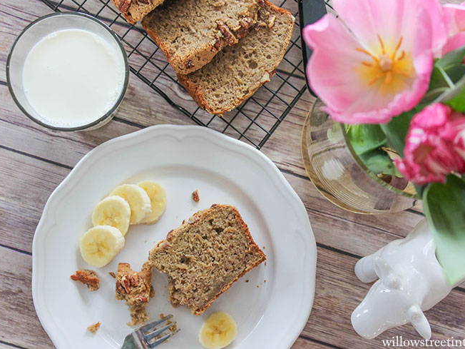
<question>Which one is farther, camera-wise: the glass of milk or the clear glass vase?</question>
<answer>I'd go with the glass of milk.</answer>
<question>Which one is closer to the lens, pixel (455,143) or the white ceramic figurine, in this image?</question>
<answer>Pixel (455,143) sits closer.</answer>
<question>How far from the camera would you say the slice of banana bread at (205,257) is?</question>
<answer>The slice of banana bread at (205,257) sits about 50.4 cm away.</answer>
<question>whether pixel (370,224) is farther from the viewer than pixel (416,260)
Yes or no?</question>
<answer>Yes.</answer>
